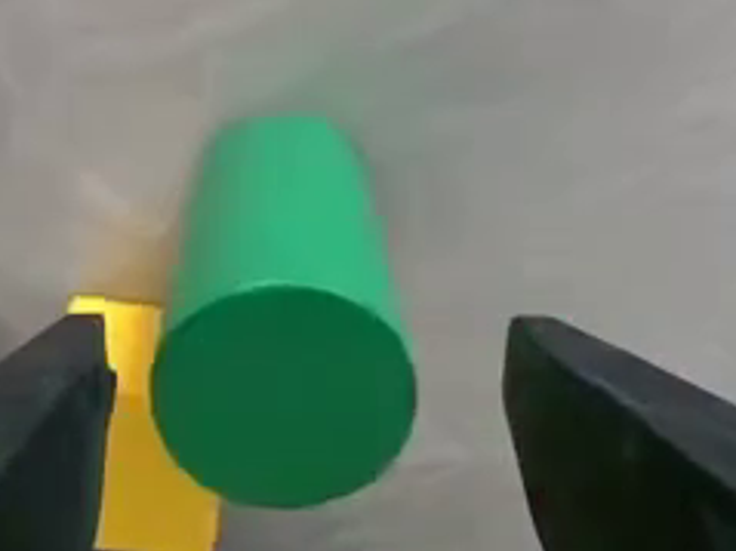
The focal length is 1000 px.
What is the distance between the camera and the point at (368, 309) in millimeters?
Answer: Roughly 114mm.
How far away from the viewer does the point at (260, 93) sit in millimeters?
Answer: Roughly 162mm.
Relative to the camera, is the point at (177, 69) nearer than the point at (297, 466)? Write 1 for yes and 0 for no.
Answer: 0
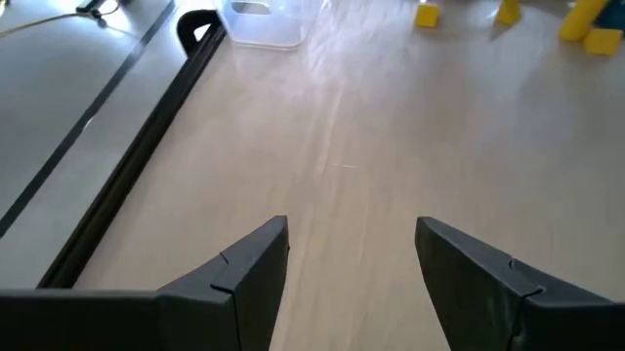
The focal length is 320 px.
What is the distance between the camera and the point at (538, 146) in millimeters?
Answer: Roughly 339mm.
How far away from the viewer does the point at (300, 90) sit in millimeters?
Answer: Roughly 416mm.
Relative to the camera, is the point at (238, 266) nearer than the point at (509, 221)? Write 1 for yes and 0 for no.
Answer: 1
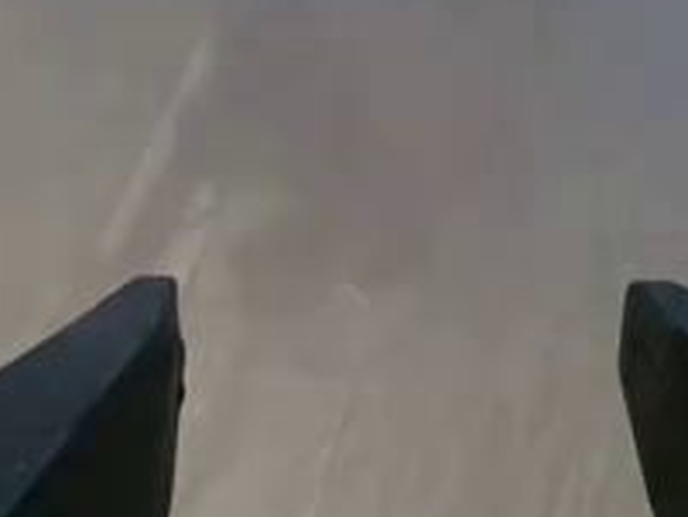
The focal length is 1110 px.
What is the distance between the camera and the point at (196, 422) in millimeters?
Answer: Roughly 256mm.
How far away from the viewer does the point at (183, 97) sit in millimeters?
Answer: Roughly 312mm.
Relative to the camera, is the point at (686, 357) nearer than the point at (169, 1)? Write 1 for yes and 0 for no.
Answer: 1
